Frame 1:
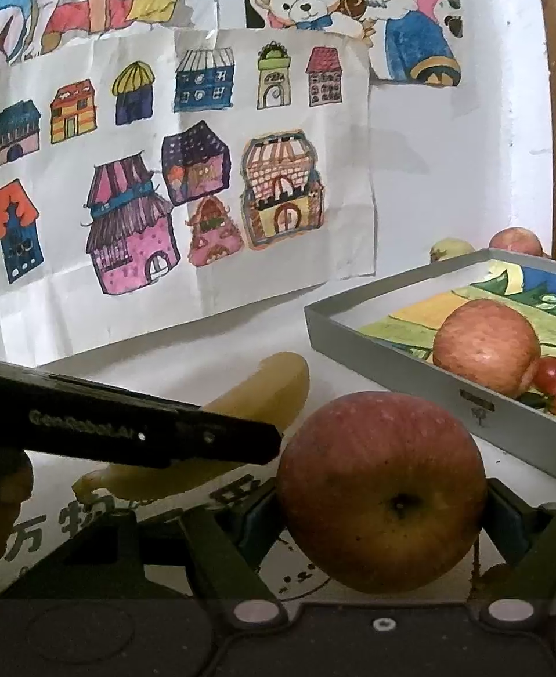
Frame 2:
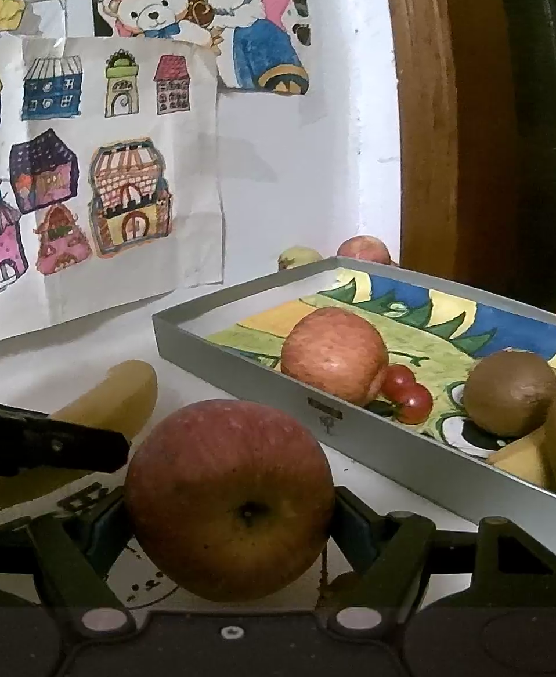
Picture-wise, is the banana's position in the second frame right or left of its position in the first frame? left
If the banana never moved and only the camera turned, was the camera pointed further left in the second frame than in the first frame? no
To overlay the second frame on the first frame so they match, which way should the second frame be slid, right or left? right
